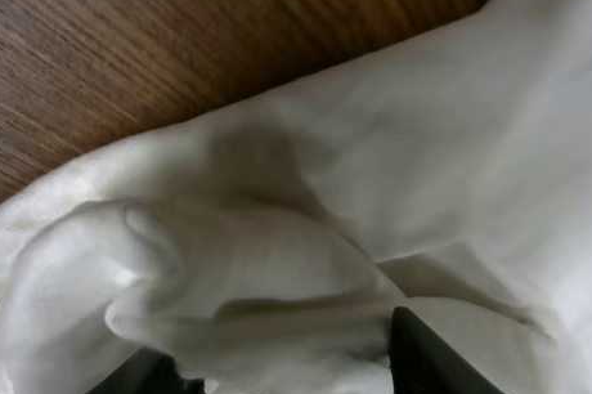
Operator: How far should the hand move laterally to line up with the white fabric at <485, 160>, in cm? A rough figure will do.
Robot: 5 cm right
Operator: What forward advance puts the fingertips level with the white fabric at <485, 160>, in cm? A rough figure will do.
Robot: 3 cm
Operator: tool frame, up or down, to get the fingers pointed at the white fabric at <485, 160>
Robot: up
